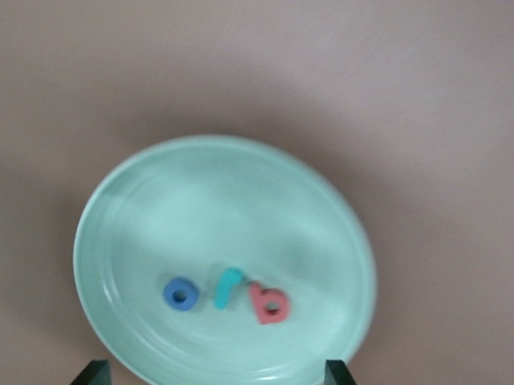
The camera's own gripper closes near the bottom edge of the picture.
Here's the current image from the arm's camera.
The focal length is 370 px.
lateral delta fingertips to the green plate at (194, 207)
A: 2 centimetres left B: 2 centimetres right
Answer: A
Advance the TCP 20 centimetres along its approach direction: would it remain short of the green plate at (194, 207)?
A: Yes B: No
Answer: B
Please report the up or down distance, in the wrist camera image, between the gripper's pointing line and the green plate at (194, 207).
A: 7 centimetres down B: 7 centimetres up
Answer: B
